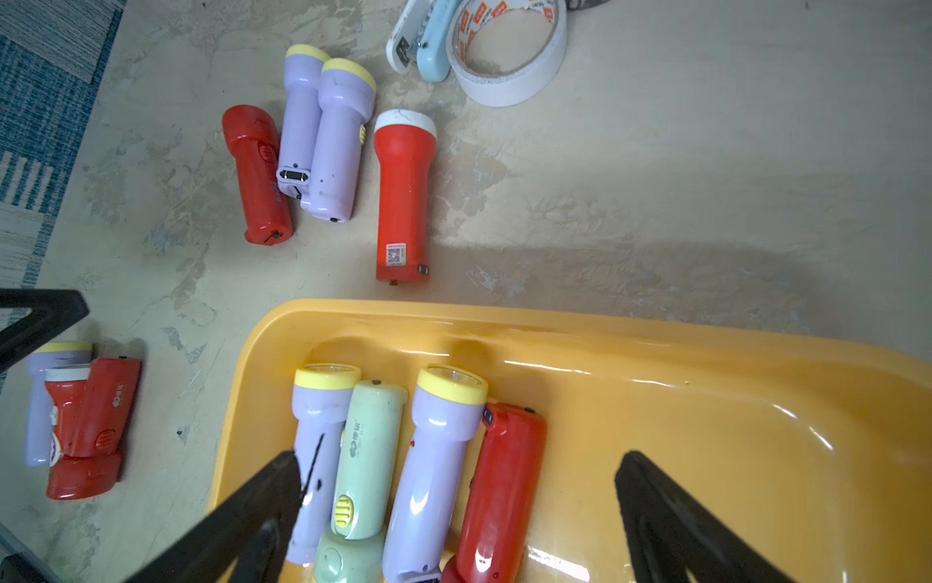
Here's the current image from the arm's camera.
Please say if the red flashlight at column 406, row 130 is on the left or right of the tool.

left

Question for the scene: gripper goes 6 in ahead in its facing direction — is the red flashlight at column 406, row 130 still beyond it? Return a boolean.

true

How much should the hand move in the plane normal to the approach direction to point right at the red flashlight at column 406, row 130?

left 1.6 in; up 3.1 in

